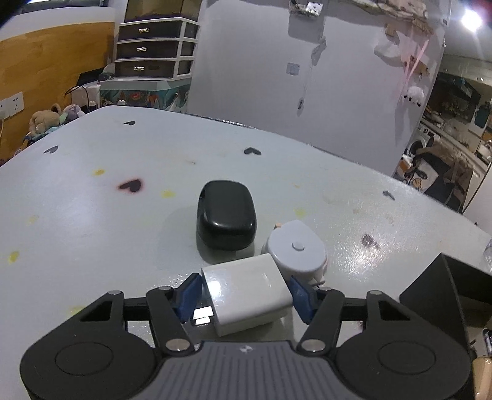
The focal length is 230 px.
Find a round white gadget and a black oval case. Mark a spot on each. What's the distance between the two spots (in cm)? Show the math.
Round white gadget: pixel (295, 252), depth ≈ 17.9 cm
Black oval case: pixel (226, 215), depth ≈ 18.6 cm
Difference across the image ≈ 6.3 cm
Depth difference = 18.6 − 17.9 = 0.7 cm
Total distance = √(difference across the image² + depth difference²) = √(6.3² + 0.7²) = 6.3 cm
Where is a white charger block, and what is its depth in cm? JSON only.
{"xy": [249, 292], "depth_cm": 13.9}
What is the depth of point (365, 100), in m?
0.833
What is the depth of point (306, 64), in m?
0.805
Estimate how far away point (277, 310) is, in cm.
13.5
